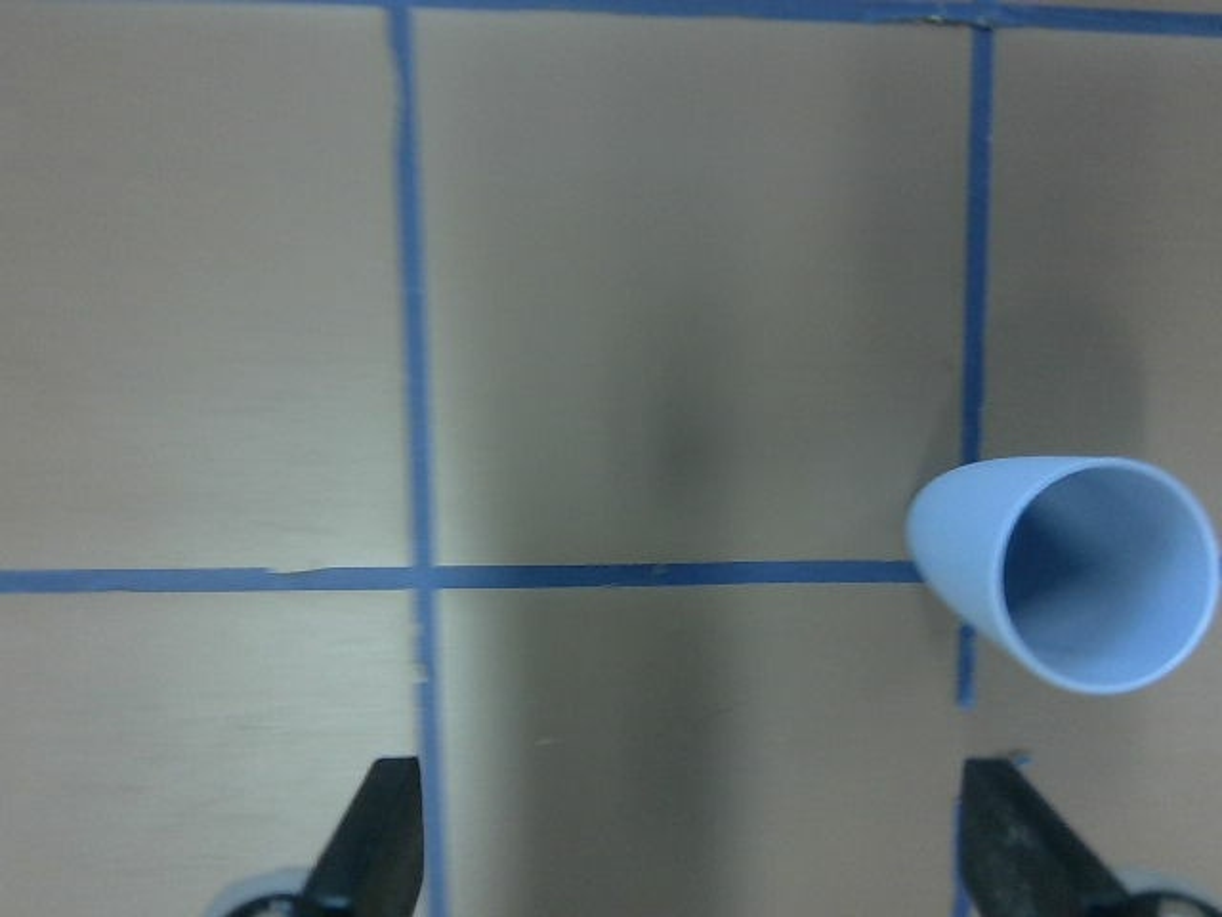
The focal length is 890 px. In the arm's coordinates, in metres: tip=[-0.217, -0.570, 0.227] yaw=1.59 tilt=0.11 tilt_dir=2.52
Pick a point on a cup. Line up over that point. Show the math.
Cup: at (1131, 581)
Spot straight below the gripper: (616, 579)
Error right in the image ≈ 0.195 m
Error up in the image ≈ 0.002 m
Image right, in the arm's axes = (cos(yaw), sin(yaw)) = (cos(1.59), sin(1.59)) = (-0.019, 1.000)
Image up, in the arm's axes = (-sin(yaw), cos(yaw)) = (-1.000, -0.019)
Move = error right × image right + error up × image up = 0.195 × (-0.019, 1.000) + 0.002 × (-1.000, -0.019) = (-0.006, 0.195) m
New position = tip + move = (-0.217, -0.570) + (-0.006, 0.195) = (-0.223, -0.375) m
Length of the move = √((-0.006)² + 0.195²) = 0.195 m
Lined up to begin with (within 0.02 m)? 0.195 ≥ 0.02, so no
